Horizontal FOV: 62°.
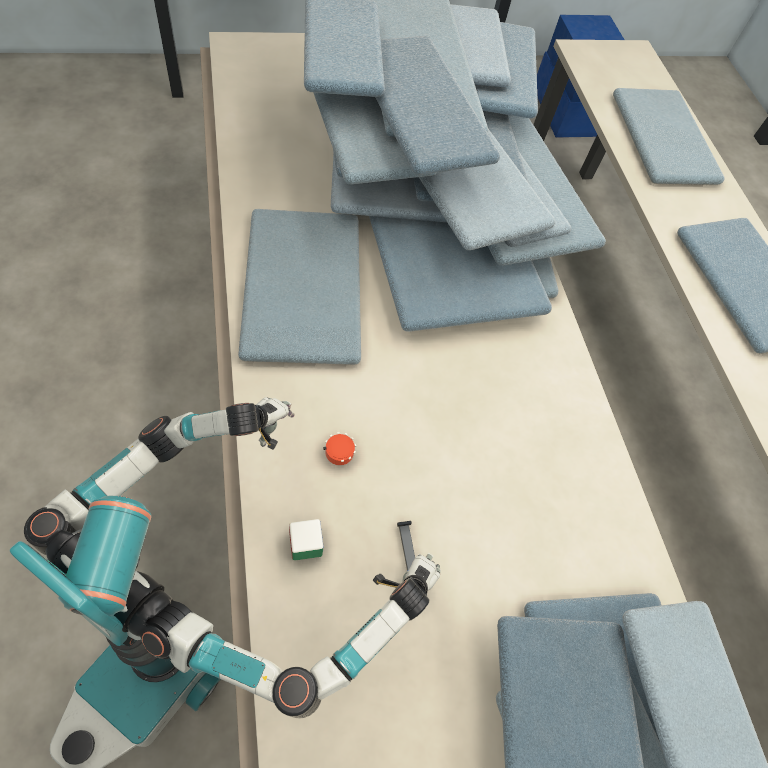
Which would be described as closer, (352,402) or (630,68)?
(352,402)

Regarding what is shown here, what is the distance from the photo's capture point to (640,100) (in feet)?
10.230

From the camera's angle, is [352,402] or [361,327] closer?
[352,402]

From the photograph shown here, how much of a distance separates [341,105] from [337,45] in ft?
0.644

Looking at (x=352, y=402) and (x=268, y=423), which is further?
(x=352, y=402)

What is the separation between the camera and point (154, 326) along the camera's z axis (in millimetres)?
3205

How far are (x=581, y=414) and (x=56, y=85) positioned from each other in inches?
151.77

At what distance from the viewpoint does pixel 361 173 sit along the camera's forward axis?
7.168ft

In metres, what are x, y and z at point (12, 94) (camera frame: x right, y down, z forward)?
(-2.300, -1.793, 3.936)

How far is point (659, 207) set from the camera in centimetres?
281.1

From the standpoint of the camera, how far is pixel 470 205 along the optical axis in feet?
7.426

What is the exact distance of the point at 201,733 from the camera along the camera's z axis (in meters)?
2.341

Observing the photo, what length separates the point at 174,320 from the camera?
3237 millimetres

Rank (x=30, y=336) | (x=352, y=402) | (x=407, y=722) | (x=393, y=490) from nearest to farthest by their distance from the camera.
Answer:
1. (x=407, y=722)
2. (x=393, y=490)
3. (x=352, y=402)
4. (x=30, y=336)

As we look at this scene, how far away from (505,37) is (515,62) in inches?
6.91

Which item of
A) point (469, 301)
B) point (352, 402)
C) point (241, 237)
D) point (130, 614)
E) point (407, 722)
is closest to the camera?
point (130, 614)

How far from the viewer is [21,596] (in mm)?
2504

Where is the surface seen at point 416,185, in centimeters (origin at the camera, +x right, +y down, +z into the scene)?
(12.2, -74.2, 237.6)

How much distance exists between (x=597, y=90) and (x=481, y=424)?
6.770 ft

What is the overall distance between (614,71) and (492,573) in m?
2.746

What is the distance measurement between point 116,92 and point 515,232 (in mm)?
3128

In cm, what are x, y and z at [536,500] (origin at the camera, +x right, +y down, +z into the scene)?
(49.0, 37.5, 204.3)

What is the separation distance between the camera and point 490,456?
2.104m
